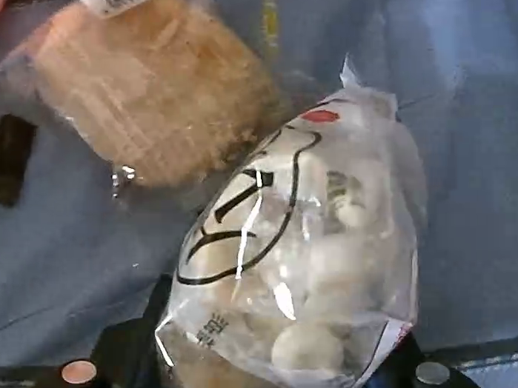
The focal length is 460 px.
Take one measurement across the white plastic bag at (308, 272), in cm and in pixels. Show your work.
Physical size ≈ 4.5 cm
Endpoints: (217, 196), (394, 345)
Apparent size = sqrt((394 - 217)^2 + (345 - 196)^2) = 231 px
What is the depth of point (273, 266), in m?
0.08
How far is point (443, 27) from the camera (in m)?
0.17
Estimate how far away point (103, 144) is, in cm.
12.2
